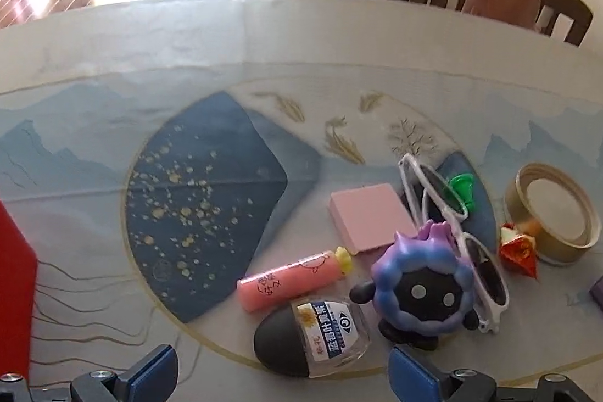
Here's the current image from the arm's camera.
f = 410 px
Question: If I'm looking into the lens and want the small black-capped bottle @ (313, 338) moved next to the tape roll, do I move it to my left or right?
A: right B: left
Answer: B

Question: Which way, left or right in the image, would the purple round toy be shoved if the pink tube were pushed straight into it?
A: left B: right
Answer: B

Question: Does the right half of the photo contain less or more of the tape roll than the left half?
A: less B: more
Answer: B

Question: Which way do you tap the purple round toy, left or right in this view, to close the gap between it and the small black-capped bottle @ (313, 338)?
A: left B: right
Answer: A

